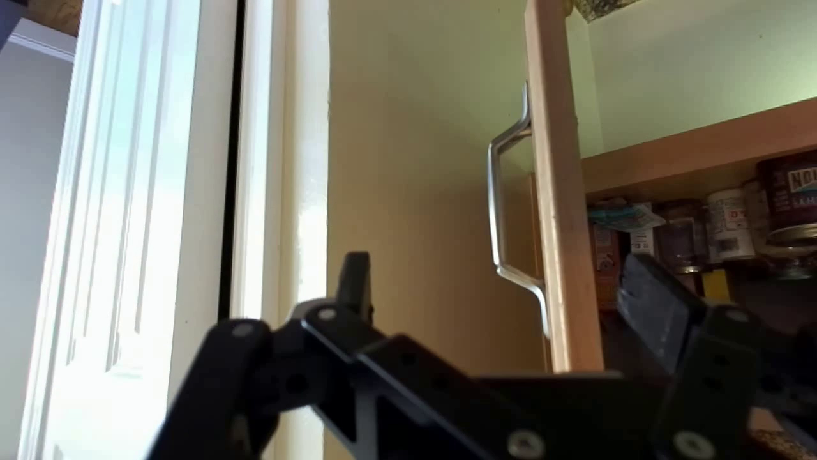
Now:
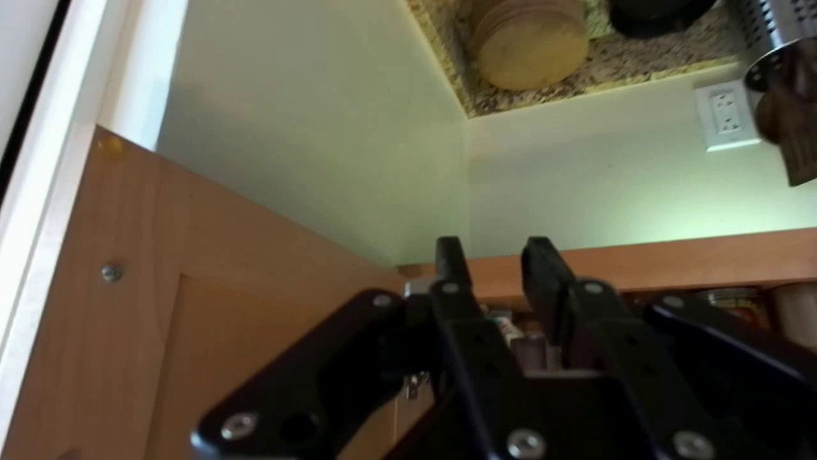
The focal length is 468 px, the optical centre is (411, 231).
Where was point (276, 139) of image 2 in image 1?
[407, 71]
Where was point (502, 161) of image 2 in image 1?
[629, 54]
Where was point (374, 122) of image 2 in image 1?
[488, 41]
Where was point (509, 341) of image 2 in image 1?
[651, 230]
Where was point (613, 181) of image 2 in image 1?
[764, 47]
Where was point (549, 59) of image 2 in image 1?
out of view
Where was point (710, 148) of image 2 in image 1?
out of view
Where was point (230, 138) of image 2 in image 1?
[373, 76]
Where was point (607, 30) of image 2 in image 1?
out of view
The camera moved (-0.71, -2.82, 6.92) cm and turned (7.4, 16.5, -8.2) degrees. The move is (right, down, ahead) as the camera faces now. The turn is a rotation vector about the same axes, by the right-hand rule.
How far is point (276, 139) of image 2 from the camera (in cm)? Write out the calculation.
In image 1: (407, 71)
Lens distortion: small
Without the rotation = (407, 71) rotated by (-7.4, -16.5, 8.2) degrees = (290, 123)
Disparity in y = 123 - 139 = -16 px
Pixels from centre = 123 - 231 = -108 px
Depth = (focal length * move down - pixels from centre * move ahead) / disparity = (468 * (-2.82) - (-108) * 6.92) / (-16) = (-1319.76 - (-747.36)) / (-16) = -572.4 / (-16) = 35.8 cm
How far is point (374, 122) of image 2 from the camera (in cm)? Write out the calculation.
In image 1: (488, 41)
Lens distortion: small
Without the rotation = (488, 41) rotated by (-7.4, -16.5, 8.2) degrees = (373, 113)
Disparity in y = 113 - 122 = -9 px, too small to triangulate
Depth by eye ~ 51.5 cm
